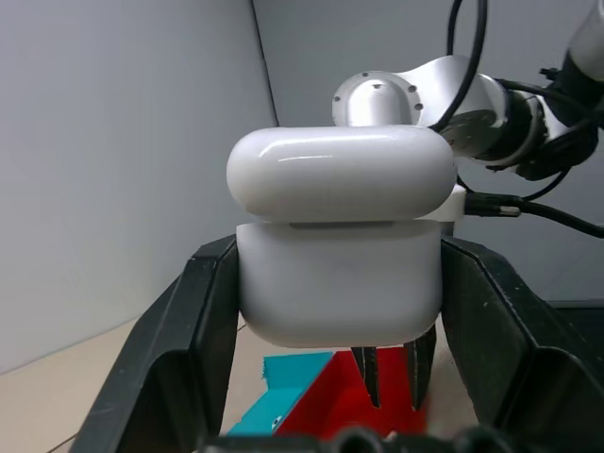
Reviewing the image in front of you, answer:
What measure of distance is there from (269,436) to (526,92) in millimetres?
352

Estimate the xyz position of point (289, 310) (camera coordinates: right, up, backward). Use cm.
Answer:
(-0.3, -1.9, -8.6)

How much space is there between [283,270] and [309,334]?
1.6 cm

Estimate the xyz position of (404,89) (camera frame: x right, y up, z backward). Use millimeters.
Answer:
(71, 96, -255)

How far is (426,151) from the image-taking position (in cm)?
7.5

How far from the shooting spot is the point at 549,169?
34.6 cm

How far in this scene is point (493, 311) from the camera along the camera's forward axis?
0.069m

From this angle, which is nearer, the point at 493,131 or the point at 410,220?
the point at 410,220

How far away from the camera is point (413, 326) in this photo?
0.083 meters

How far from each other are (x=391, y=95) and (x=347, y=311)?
0.199m

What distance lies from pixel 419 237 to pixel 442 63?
220mm

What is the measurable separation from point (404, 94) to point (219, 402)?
0.770 feet

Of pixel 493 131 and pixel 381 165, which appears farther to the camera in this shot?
pixel 493 131

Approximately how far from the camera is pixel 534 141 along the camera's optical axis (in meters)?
0.316

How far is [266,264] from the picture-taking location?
0.283 ft

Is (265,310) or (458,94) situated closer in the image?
(265,310)

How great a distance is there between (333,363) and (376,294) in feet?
0.776

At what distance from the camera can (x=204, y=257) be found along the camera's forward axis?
8.1cm

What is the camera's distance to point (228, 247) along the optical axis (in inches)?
3.43

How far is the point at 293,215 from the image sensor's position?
80 mm

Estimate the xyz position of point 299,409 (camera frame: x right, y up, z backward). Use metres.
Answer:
(-0.001, -0.122, -0.248)
